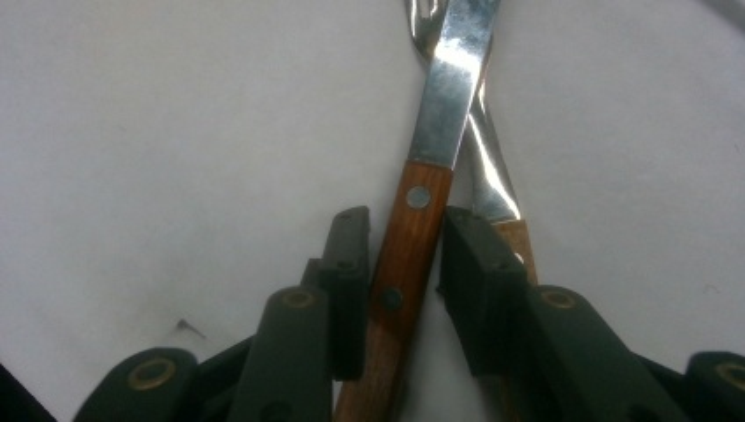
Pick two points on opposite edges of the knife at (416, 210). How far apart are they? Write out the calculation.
Physical size ≈ 1.1 cm
Edge pixels: (394, 204), (441, 217)
Size in pixels = √((441 - 394)² + (217 - 204)²) = 49 px
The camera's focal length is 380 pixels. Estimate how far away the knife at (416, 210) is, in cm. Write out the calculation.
Depth = focal length × physical size / size in pixels = 380 × 1.1 / 49 = 8.5 cm
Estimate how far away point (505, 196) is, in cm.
11.1
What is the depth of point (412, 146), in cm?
9.2
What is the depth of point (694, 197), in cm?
11.0
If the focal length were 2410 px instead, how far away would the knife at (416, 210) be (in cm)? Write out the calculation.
Depth = focal length × physical size / size in pixels = 2410 × 1.1 / 49 = 54.1 cm
